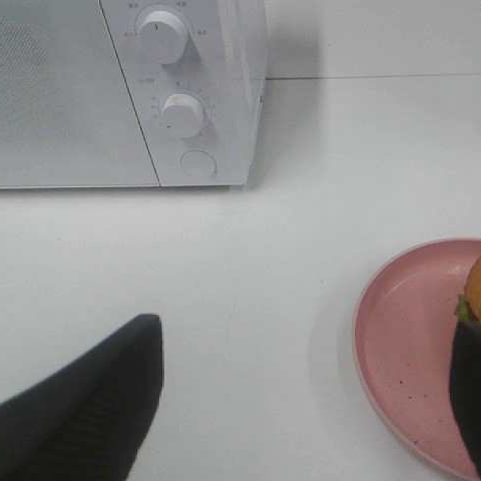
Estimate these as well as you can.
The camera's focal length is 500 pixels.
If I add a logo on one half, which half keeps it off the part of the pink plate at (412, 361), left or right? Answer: Left.
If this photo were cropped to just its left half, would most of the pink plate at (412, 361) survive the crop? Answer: No.
